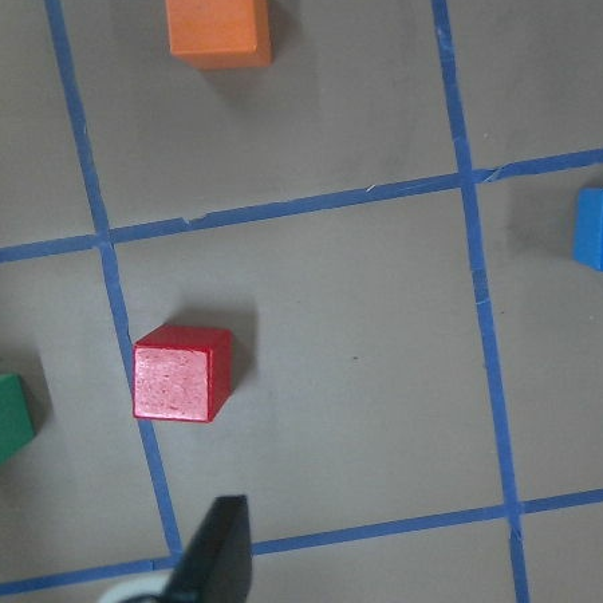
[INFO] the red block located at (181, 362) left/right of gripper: Left.
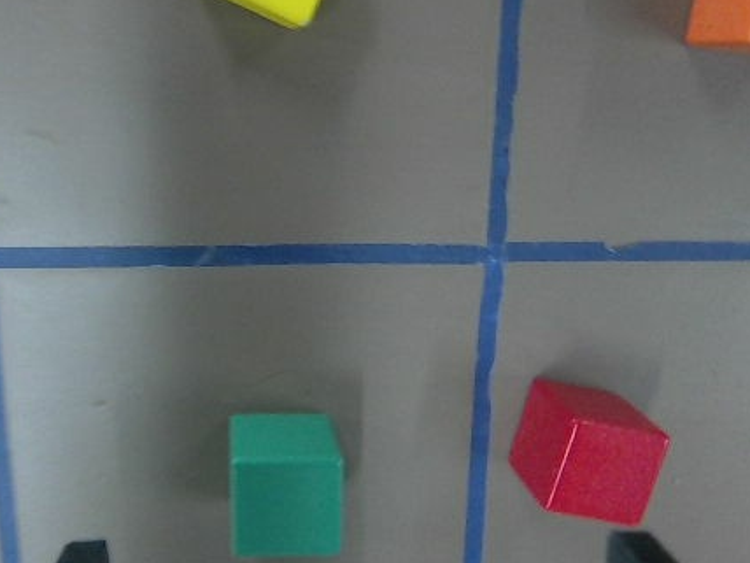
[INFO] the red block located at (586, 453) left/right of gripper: Right.
